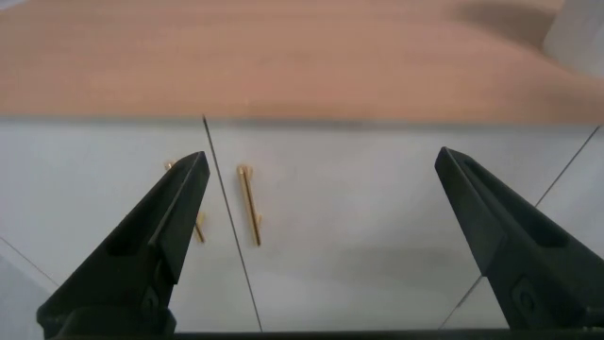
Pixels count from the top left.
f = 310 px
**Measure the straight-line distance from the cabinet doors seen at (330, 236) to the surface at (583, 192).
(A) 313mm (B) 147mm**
A

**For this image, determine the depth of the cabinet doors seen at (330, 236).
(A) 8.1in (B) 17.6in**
B

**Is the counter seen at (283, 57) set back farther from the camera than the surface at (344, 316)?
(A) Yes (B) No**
B

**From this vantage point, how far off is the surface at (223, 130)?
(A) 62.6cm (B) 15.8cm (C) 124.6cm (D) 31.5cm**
D

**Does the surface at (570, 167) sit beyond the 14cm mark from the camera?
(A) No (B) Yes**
B

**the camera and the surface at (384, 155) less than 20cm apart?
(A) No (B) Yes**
A

